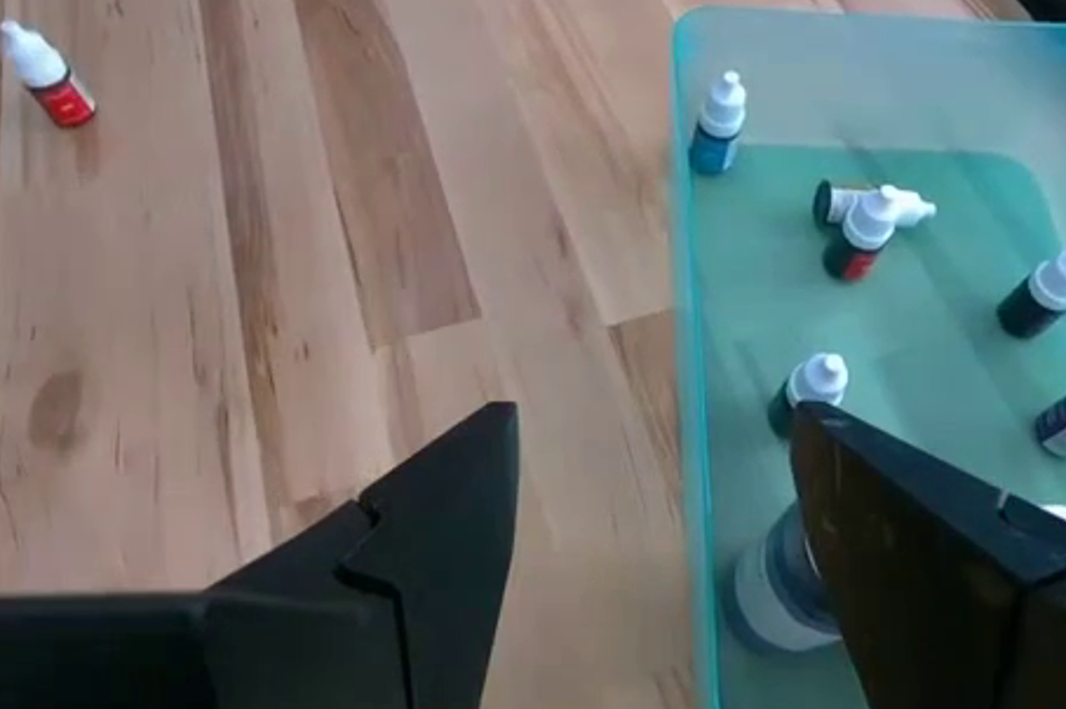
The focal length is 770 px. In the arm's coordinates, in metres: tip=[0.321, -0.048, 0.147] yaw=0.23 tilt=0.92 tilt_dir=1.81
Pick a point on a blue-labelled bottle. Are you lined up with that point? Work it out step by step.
Blue-labelled bottle: pixel (724, 113)
Spot straight below the gripper: (626, 625)
Error right in the picture ~ 0.041 m
Error up in the picture ~ 0.187 m
Picture right, in the arm's axes = (cos(yaw), sin(yaw)) = (cos(0.23), sin(0.23)) = (0.974, 0.228)
Picture up, in the arm's axes = (-sin(yaw), cos(yaw)) = (-0.228, 0.974)
Move = error right * picture right + error up * picture up = 0.041 * (0.974, 0.228) + 0.187 * (-0.228, 0.974) = (-0.003, 0.191) m
Target = tip + move = (0.321, -0.048) + (-0.003, 0.191) = (0.318, 0.143) m
Length of the move = sqrt((-0.003)**2 + 0.191**2) = 0.191 m
Lined up (within 0.02 m)? 0.191 >= 0.02, so no
